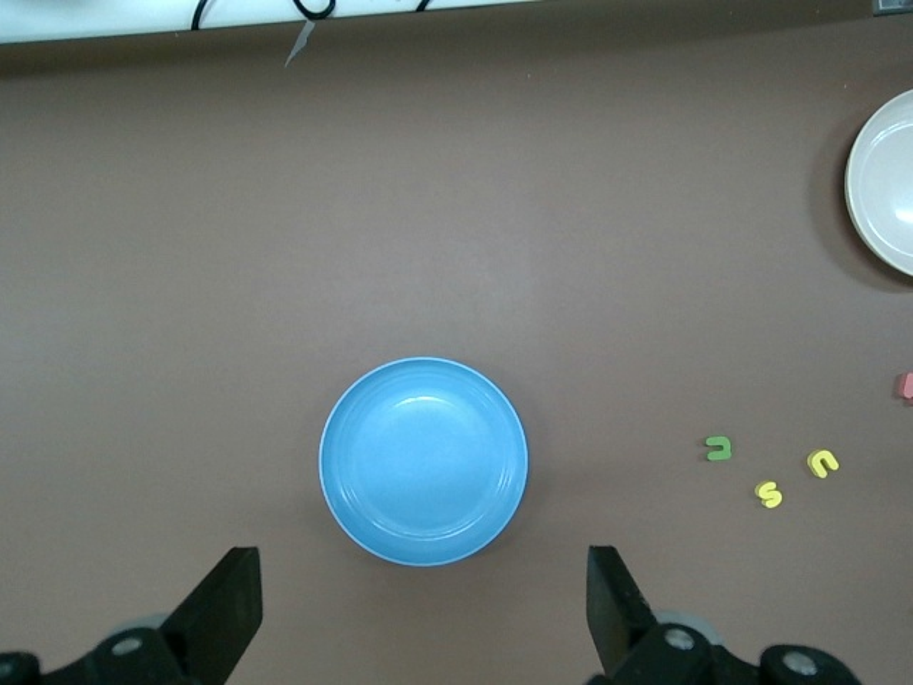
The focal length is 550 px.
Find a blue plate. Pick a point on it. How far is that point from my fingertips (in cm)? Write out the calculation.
Where the fingertips would meet: pixel (426, 557), depth ≈ 16.4 cm
Blue plate: pixel (422, 445), depth ≈ 54.5 cm
Forward = object depth - fingertip depth = 54.5 - 16.4 = 38.1 cm
Right of the fingertips ≈ -2.7 cm
Down from the fingertips ≈ 3.4 cm
Total distance = √(forward² + right² + down²) = √(38.1² + (-2.7)² + 3.4²) = 38.3 cm
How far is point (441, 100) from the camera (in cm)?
56.9
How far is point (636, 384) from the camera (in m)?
0.558
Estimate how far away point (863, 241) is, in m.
0.567
